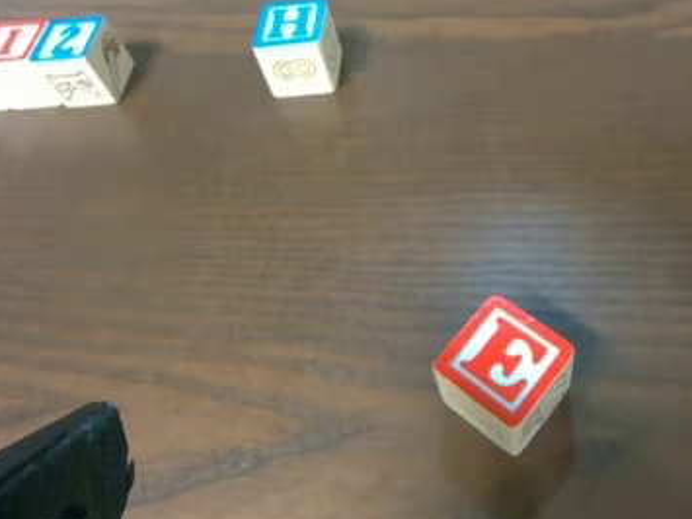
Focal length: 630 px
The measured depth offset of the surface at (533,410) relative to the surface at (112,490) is 69 millimetres.
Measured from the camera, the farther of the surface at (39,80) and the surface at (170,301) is the surface at (39,80).
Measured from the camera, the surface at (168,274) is 259 millimetres away.
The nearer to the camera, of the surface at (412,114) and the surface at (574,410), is the surface at (574,410).
